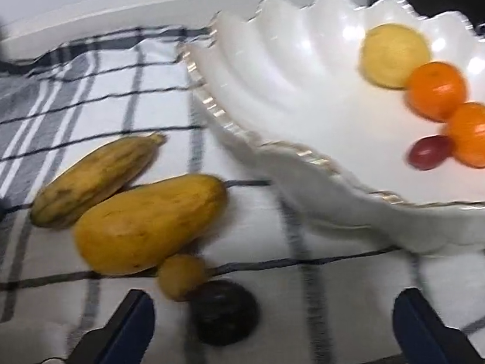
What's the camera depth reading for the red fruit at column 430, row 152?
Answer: Approximately 21 centimetres
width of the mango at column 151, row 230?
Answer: Approximately 4 centimetres
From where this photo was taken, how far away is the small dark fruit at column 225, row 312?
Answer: Approximately 14 centimetres
